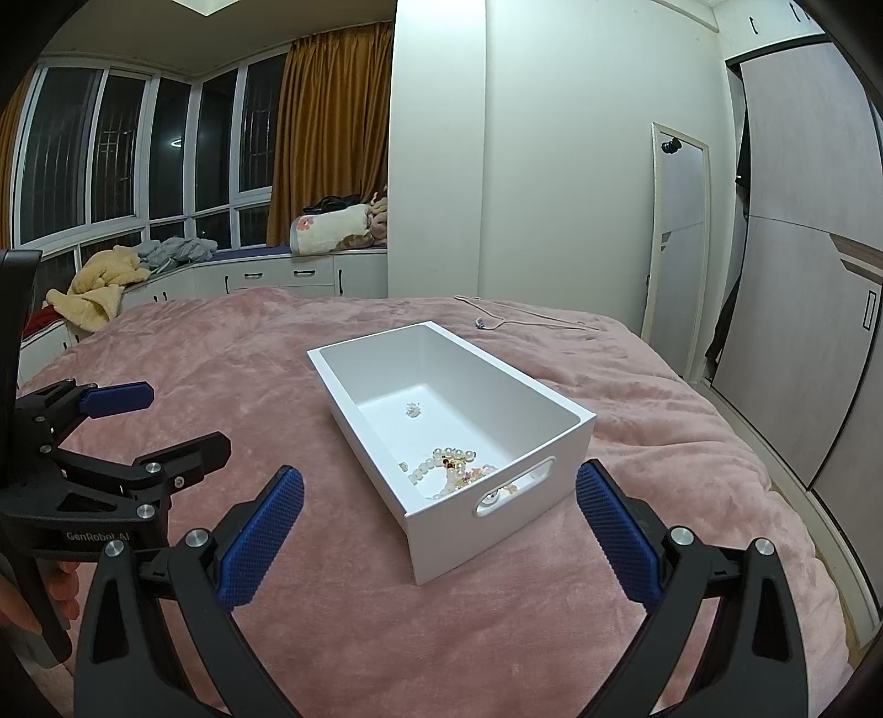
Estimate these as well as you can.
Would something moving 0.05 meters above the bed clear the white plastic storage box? no
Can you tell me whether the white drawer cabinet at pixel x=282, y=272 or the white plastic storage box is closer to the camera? the white plastic storage box
